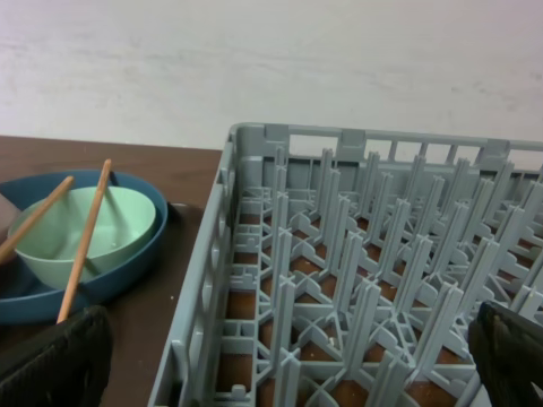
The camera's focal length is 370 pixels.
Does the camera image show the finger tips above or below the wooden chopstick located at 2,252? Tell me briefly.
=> In the camera image, the finger tips are below the wooden chopstick located at 2,252.
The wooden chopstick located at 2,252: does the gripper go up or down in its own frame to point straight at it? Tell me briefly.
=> It's down in the gripper's frame.
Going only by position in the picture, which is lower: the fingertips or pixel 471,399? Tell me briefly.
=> Pixel 471,399 is lower in the picture.
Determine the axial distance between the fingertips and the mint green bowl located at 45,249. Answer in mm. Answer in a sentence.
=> The approach depth from the fingertips to the mint green bowl located at 45,249 is about 217 mm.
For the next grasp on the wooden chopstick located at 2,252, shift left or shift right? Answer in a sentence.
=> Compared with the jaws, the wooden chopstick located at 2,252 is off to the left.
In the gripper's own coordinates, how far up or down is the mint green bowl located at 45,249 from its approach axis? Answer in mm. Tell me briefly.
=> It's 110 mm down in the gripper's frame.
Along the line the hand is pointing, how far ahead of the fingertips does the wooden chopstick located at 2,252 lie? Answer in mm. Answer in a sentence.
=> The axial distance from the jaws to the wooden chopstick located at 2,252 is 159 mm.
